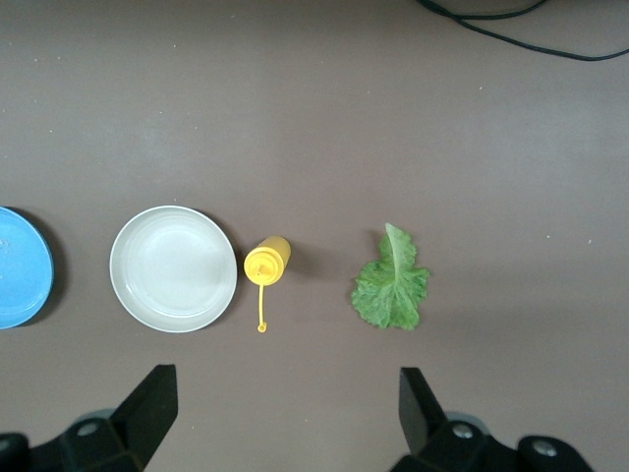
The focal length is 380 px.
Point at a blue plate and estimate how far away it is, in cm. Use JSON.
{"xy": [25, 253], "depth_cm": 59.3}
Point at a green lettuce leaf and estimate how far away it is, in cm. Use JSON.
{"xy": [387, 295], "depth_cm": 58.3}
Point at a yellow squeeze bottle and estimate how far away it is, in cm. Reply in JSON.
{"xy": [265, 263], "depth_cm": 44.6}
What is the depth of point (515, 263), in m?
0.59
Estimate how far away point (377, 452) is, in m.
0.64
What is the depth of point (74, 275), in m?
0.61
